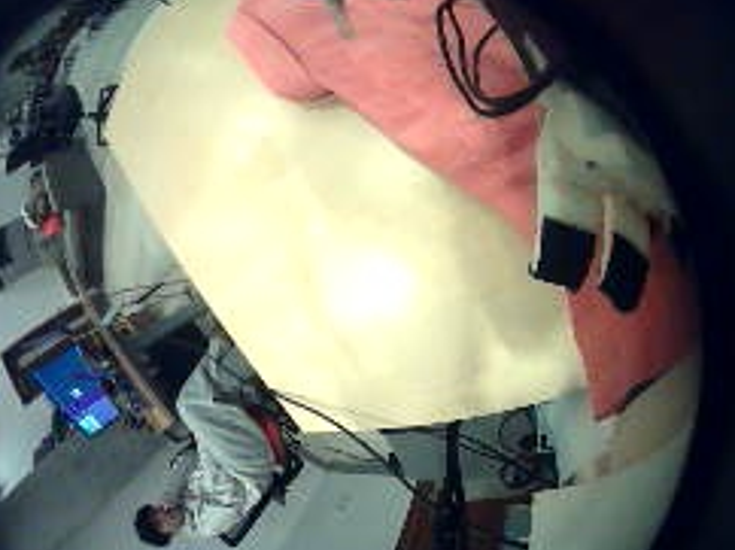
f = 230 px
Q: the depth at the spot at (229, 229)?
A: 25.0 centimeters
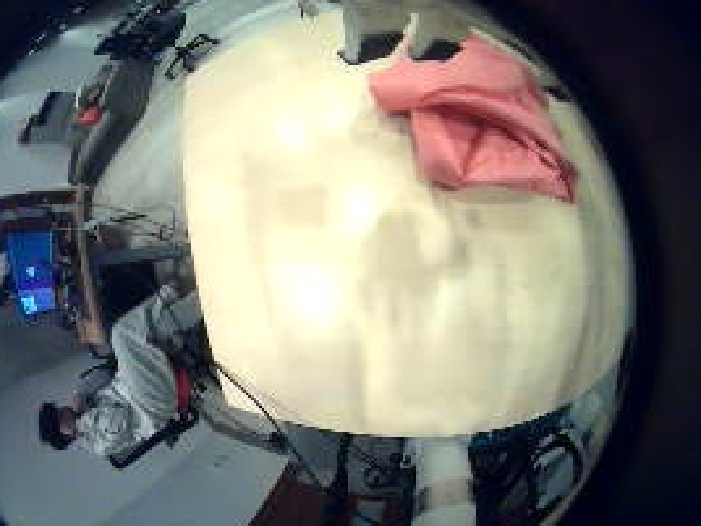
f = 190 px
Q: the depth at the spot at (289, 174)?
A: 24.2 centimeters
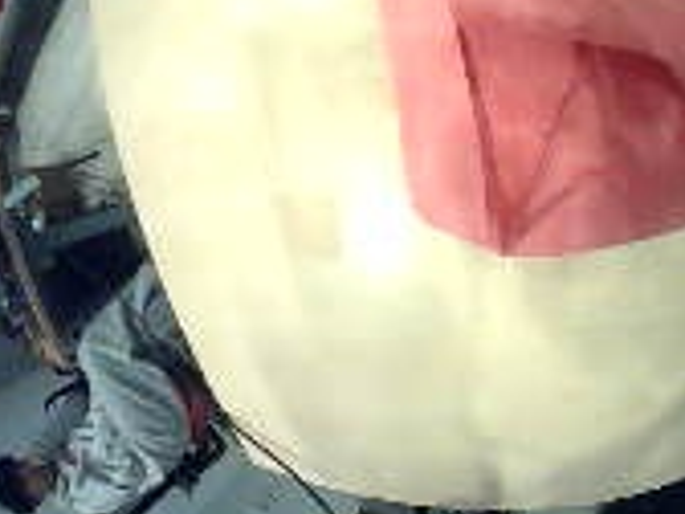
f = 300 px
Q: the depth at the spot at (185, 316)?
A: 33.0 centimeters
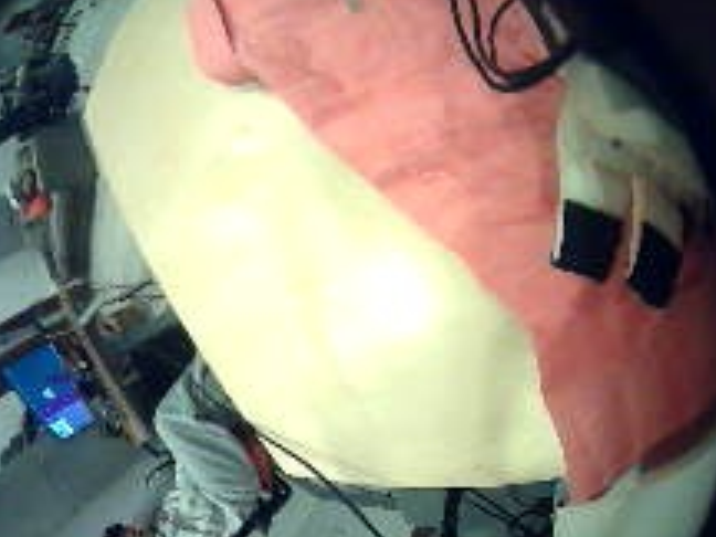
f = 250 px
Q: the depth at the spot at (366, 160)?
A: 14.4 centimeters
